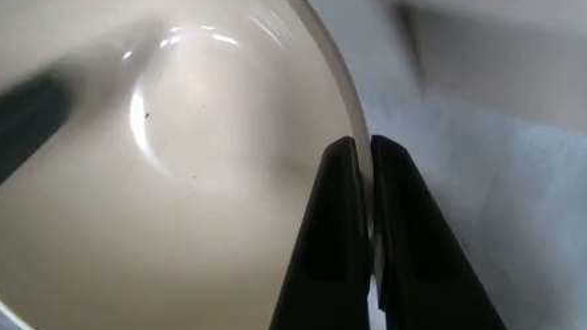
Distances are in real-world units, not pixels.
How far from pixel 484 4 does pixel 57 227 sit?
0.928ft

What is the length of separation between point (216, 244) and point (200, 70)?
6.9cm

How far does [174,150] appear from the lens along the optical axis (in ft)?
0.599

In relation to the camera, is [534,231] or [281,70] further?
[534,231]

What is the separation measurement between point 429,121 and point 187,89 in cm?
56.3

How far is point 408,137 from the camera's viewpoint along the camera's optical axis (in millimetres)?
685

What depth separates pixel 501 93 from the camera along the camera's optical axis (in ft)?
1.716

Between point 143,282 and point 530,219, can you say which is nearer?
point 143,282

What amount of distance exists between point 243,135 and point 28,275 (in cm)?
9.1

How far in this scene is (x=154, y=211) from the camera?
0.608 feet

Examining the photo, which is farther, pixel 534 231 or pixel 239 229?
pixel 534 231

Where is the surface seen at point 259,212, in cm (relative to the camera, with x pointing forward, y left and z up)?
(17.3, 1.3, -1.9)

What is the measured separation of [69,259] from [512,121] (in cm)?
62.0

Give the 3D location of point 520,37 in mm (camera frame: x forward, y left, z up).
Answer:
(514, -283, 159)

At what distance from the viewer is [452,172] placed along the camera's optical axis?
2.144 feet

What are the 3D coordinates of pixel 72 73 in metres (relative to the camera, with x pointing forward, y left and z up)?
(0.167, 0.081, 0.034)

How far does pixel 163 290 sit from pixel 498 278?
1.905ft

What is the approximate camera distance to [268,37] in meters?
0.152

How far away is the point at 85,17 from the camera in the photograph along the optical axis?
15.6 cm

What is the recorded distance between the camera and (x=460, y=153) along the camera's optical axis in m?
0.650

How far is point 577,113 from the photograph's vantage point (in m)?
0.486
